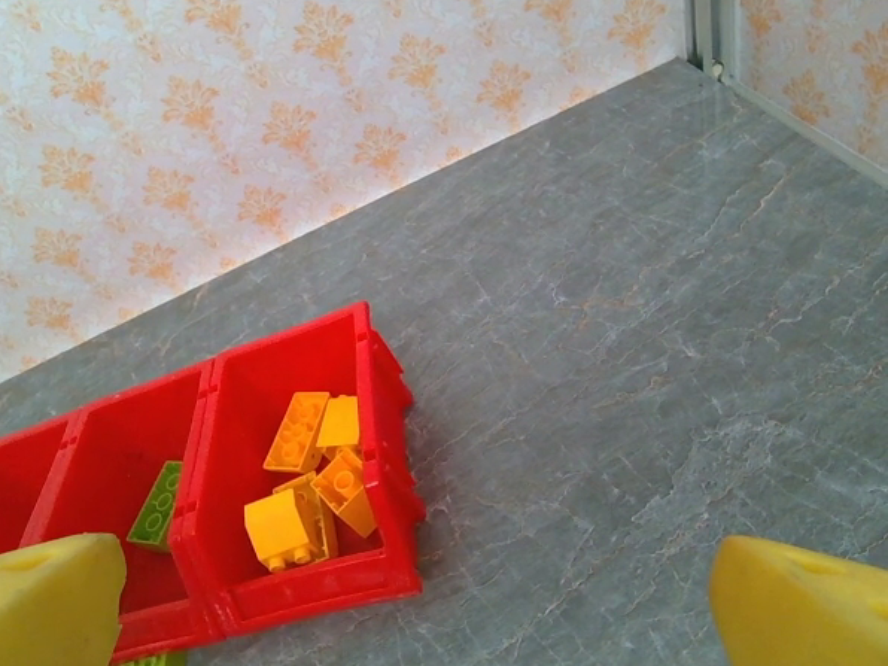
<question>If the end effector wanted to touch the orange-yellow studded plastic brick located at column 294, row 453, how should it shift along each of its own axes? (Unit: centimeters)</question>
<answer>8.5 left; 16.9 down; 25.9 forward</answer>
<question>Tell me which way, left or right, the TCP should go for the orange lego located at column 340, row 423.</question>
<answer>left</answer>
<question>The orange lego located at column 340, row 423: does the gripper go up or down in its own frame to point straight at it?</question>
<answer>down</answer>
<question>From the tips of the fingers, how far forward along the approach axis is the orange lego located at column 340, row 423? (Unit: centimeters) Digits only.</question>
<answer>26.0</answer>
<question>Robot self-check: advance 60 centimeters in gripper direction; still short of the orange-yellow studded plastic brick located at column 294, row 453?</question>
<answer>No.</answer>
